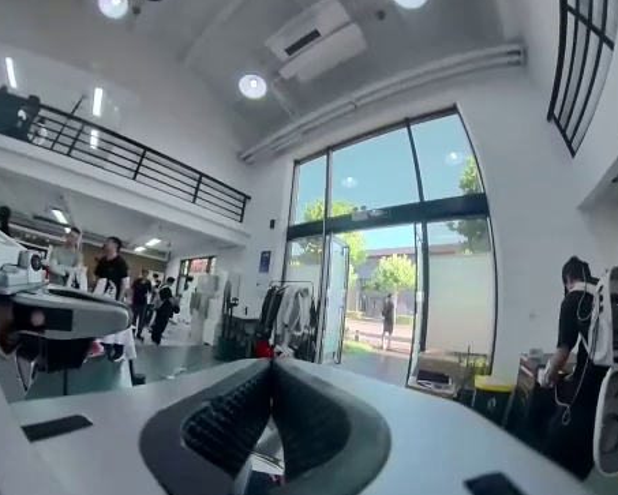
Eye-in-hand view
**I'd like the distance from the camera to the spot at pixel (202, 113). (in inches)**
179.7 inches

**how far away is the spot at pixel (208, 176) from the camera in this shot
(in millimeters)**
4648 millimeters

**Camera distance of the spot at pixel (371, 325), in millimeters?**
3680 millimeters

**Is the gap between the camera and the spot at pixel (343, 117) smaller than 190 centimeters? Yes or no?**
No

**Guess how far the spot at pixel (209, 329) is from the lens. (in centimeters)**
457.9 centimeters

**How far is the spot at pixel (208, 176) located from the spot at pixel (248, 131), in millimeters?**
2190 millimeters

